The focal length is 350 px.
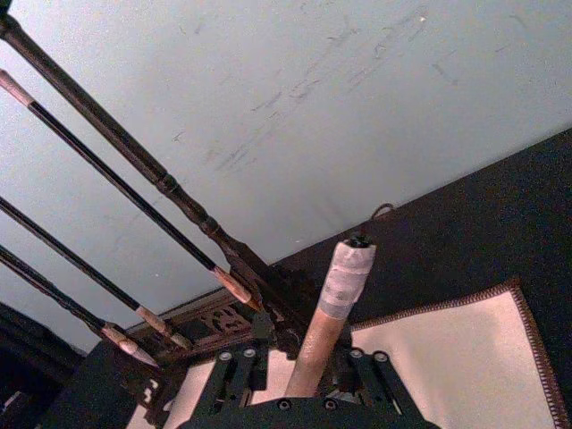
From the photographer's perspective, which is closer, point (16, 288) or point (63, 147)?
point (63, 147)

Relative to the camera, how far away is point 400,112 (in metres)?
0.34

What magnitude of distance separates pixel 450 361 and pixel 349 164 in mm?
225

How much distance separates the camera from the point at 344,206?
43.2cm

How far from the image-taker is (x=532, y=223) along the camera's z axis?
267 millimetres

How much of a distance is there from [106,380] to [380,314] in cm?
59.2

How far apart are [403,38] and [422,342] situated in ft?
0.82

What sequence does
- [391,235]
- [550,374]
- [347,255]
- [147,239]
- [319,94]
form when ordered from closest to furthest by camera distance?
[347,255] < [550,374] < [319,94] < [391,235] < [147,239]

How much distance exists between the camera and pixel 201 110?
394mm

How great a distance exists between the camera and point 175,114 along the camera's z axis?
407 millimetres

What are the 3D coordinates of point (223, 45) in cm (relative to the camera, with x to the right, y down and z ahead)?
(-5.9, -16.6, 34.2)

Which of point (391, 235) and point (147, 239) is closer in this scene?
point (391, 235)

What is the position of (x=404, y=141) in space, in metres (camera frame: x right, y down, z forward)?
(0.124, -0.075, 0.361)

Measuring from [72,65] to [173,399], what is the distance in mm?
416

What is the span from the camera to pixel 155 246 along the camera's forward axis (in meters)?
0.58

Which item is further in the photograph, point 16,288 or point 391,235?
point 16,288

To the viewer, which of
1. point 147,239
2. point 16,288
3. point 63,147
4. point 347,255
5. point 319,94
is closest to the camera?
point 347,255

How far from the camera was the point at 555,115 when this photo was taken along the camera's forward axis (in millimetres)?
312

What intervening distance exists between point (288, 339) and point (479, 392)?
5.09 inches

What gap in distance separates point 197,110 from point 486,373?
1.175ft

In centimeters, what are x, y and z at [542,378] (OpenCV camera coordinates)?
(14.3, 9.0, 19.2)

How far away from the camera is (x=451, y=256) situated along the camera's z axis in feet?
0.98

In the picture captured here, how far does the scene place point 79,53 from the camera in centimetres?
38.5
